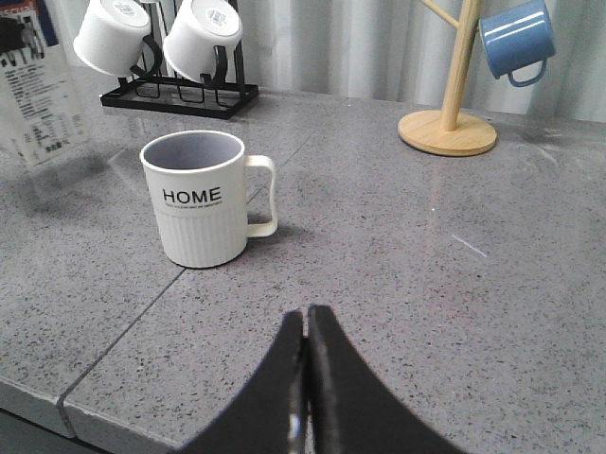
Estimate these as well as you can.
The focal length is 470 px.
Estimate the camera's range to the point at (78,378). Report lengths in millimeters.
306
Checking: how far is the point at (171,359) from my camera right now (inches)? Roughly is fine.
13
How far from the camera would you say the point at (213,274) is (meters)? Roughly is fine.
0.39
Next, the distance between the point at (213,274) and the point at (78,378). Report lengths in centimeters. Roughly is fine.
13
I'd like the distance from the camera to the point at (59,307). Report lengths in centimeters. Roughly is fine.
36
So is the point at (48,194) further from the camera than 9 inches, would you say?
yes
